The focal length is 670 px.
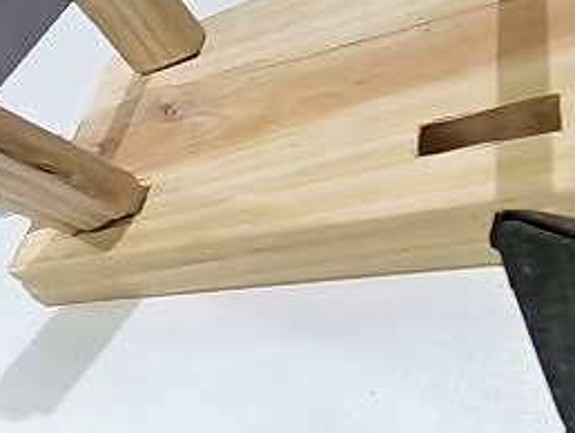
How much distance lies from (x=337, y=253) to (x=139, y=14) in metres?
0.172

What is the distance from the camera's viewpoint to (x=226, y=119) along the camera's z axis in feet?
0.958

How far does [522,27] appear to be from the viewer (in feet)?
0.739

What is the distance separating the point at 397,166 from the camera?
0.218m

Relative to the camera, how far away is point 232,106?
29.5 centimetres

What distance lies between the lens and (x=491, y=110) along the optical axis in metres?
0.211

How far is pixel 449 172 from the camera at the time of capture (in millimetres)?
205

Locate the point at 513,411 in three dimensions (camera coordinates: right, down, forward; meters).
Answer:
(0.057, 0.049, 0.178)

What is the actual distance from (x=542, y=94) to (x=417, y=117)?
38mm

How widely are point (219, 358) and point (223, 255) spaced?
0.037m

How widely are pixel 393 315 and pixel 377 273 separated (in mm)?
17

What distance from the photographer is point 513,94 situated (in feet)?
0.692

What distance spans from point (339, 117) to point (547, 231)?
168mm

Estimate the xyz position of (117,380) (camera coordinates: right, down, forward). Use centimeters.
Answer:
(-6.9, 6.6, 26.4)

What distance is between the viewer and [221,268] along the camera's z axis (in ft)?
0.838

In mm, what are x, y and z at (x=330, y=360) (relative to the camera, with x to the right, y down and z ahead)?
(13, 46, 217)

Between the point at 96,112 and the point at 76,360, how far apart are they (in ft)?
0.487

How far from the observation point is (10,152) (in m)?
0.238
